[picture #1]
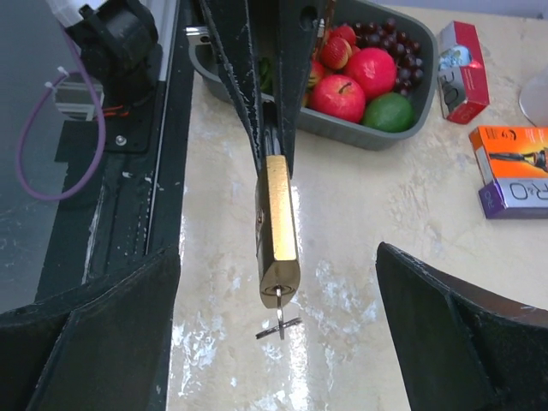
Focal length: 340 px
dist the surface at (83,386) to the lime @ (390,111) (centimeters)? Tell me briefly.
~46.9 centimeters

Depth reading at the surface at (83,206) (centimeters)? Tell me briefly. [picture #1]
Maybe 41.9 centimeters.

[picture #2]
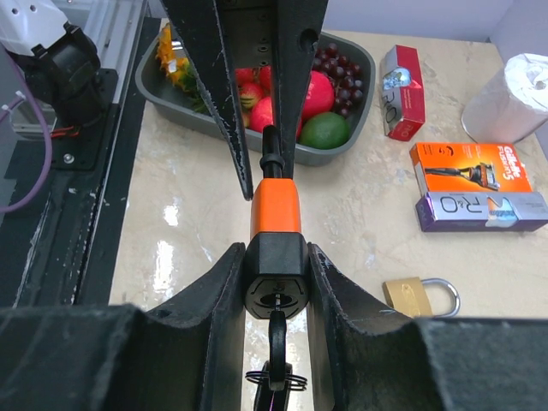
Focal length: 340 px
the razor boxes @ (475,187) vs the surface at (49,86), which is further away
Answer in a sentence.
The razor boxes @ (475,187) are the farther one.

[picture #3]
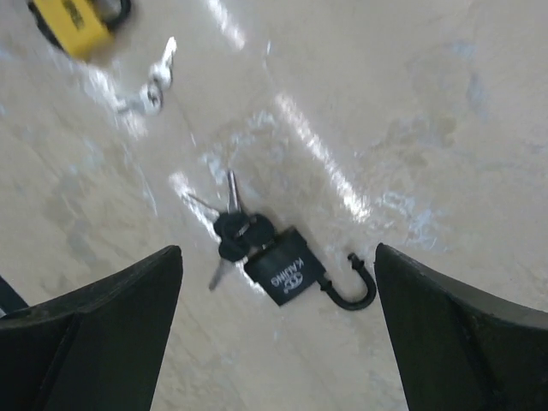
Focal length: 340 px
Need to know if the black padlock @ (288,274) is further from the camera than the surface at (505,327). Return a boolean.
True

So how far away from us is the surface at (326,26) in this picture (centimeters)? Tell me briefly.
Approximately 27.4 centimeters.

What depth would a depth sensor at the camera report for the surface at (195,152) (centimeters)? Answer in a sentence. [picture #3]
It's about 29.3 centimeters away.

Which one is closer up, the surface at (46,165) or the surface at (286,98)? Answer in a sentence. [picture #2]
The surface at (286,98) is closer to the camera.

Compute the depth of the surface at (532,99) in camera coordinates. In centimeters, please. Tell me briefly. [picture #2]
49.4 centimeters, roughly.

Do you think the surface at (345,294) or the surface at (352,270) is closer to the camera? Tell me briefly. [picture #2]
Going with the surface at (345,294).

